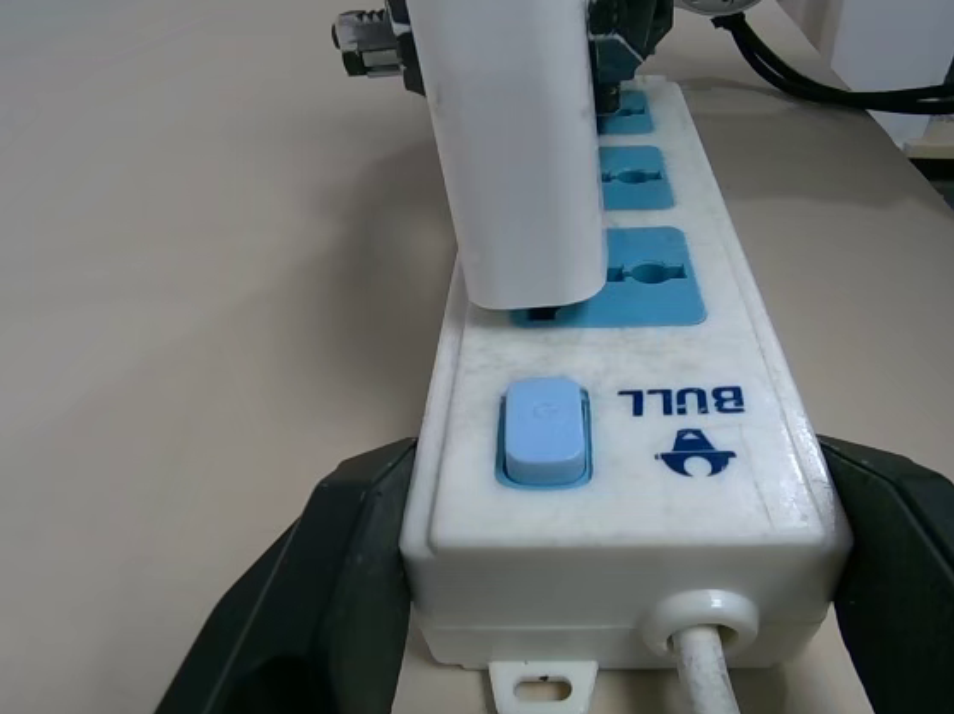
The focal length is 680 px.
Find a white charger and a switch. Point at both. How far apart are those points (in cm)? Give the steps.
White charger: at (513, 152), depth: about 9.0 cm
Switch: at (544, 429), depth: about 9.0 cm
Offset across the image: about 3.7 cm
Depth offset = 9.0 - 9.0 = 0.0 cm
Distance = sqrt(offset across the image^2 + depth offset^2) = sqrt(3.7^2 + 0.0^2) = 3.7 cm
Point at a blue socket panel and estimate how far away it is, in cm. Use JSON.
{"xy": [650, 275], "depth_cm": 12.6}
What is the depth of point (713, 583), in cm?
8.5
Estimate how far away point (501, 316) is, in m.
0.116
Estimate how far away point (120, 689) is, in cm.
10.1
